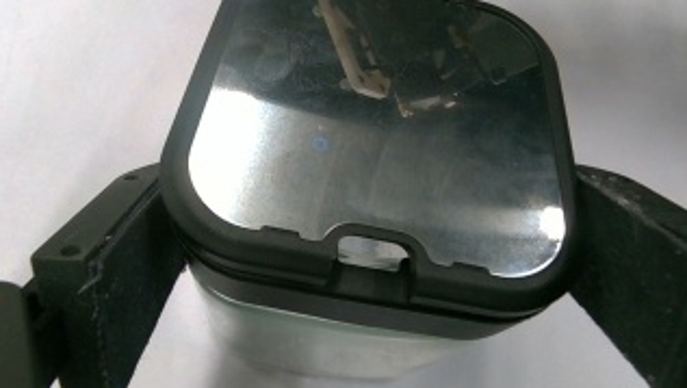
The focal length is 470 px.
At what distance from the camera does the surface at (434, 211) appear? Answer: 2.9 inches
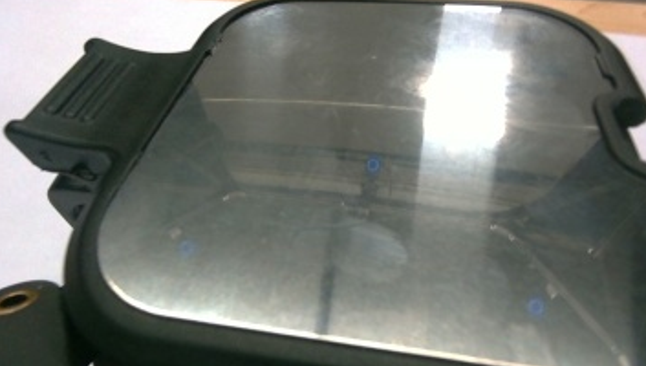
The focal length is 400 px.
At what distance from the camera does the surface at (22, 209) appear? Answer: 6.4 inches
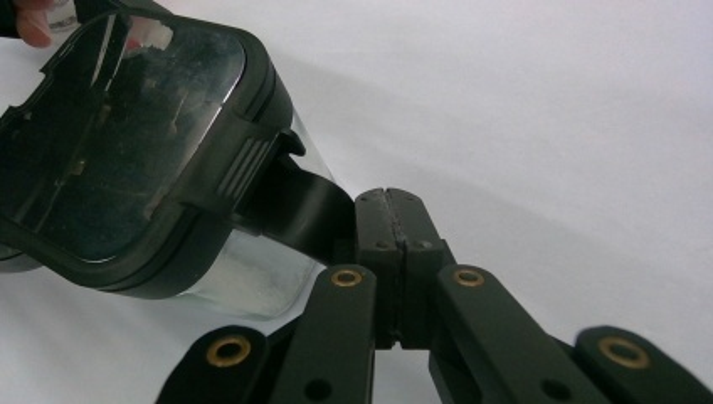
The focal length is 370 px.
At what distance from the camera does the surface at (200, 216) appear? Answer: 3.5 inches
